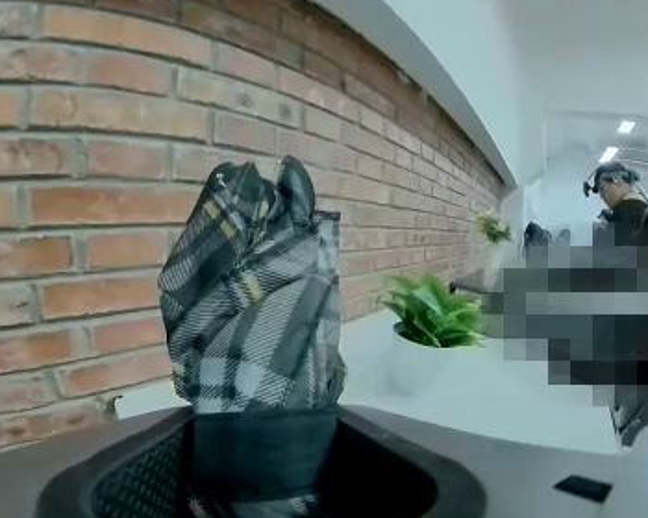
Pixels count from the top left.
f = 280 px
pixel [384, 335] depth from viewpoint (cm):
65.6
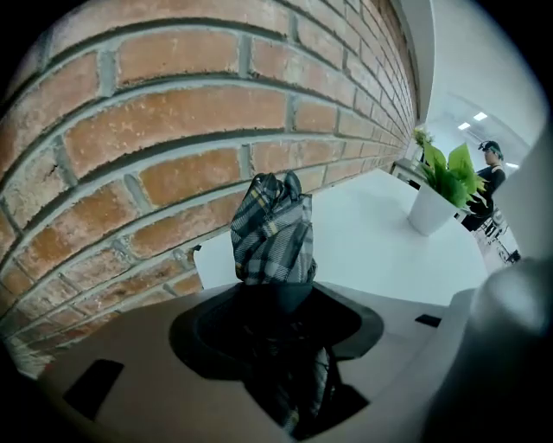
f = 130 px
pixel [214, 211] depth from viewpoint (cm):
18.0
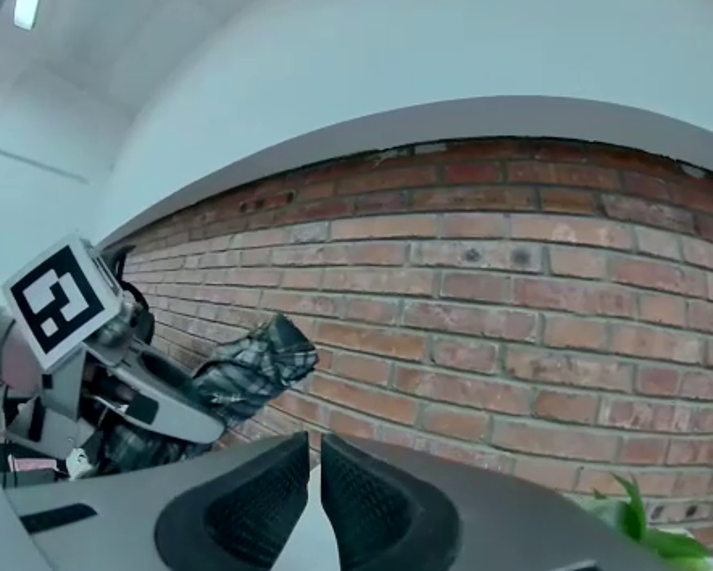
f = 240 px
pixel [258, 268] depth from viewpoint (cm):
64.7
